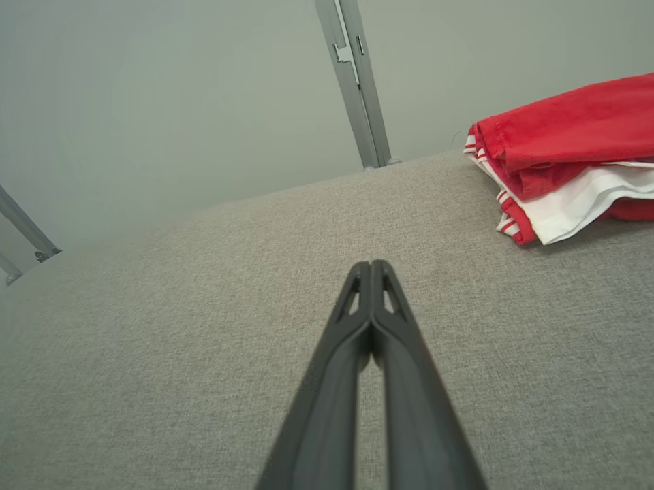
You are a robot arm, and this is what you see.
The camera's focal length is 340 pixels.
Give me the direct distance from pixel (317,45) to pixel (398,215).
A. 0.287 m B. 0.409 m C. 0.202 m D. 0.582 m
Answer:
B
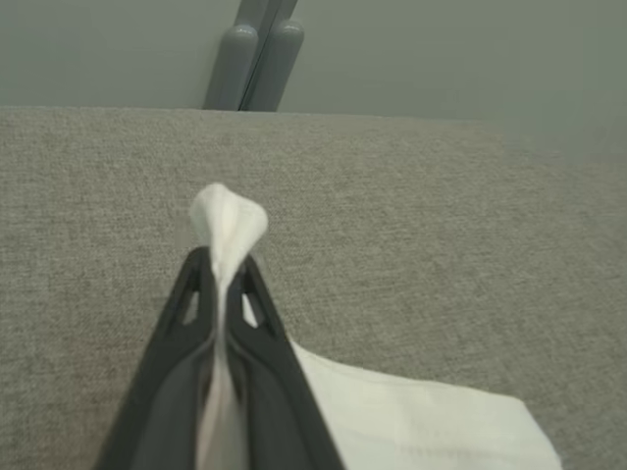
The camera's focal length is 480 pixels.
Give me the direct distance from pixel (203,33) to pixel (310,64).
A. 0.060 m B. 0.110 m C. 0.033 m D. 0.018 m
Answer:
B
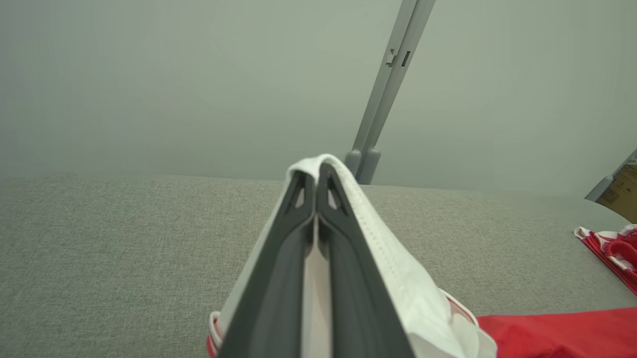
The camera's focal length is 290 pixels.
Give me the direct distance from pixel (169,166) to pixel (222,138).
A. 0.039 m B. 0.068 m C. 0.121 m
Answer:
C
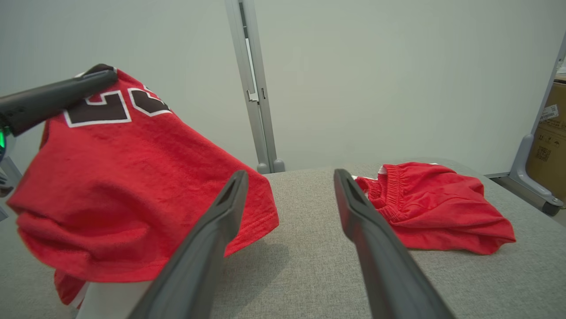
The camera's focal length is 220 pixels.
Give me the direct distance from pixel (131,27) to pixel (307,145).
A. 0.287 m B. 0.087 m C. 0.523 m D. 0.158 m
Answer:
C
